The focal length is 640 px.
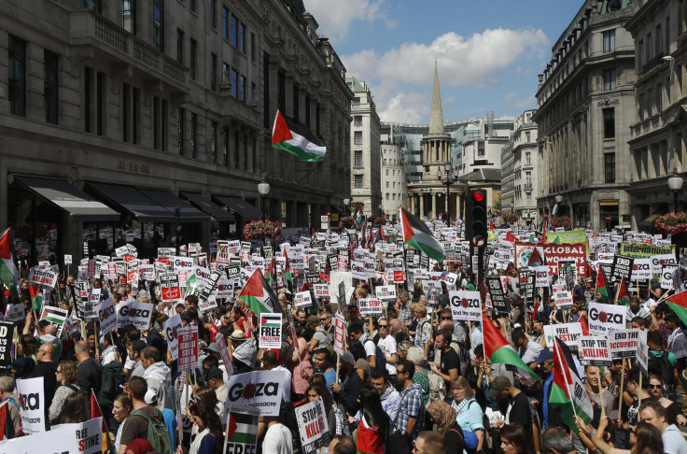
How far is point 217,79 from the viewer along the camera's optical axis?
39.9 meters

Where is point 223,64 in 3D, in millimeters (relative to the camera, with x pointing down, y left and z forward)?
(-10419, 7716, 41094)

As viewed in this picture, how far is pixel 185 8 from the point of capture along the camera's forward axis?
34.8m

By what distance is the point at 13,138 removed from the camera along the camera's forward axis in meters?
21.6

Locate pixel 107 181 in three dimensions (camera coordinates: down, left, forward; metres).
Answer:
(-1.93, 10.06, 27.27)

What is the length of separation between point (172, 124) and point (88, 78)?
24.6ft

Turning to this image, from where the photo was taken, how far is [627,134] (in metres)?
60.8

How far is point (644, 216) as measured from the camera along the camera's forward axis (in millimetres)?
55219

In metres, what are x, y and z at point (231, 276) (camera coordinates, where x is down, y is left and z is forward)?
(1.45, 3.25, 18.59)

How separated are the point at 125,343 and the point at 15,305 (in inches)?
114

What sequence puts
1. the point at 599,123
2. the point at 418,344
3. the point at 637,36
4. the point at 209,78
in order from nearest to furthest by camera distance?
the point at 418,344
the point at 209,78
the point at 637,36
the point at 599,123

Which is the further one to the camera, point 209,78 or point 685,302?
point 209,78

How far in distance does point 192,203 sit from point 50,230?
1188 centimetres

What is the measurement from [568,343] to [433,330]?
3.86m

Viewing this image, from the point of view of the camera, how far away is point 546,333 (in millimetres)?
10172

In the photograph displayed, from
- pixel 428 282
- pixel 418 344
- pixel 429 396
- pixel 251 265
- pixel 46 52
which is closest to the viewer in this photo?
pixel 429 396

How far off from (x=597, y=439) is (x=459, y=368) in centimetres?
332

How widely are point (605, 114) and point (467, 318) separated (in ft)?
191

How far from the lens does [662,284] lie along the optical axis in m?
15.5

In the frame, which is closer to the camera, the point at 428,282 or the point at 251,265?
the point at 428,282

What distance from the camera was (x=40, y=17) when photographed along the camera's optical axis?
75.4 feet

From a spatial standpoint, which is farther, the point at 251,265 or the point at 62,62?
the point at 62,62

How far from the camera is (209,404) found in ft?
22.3
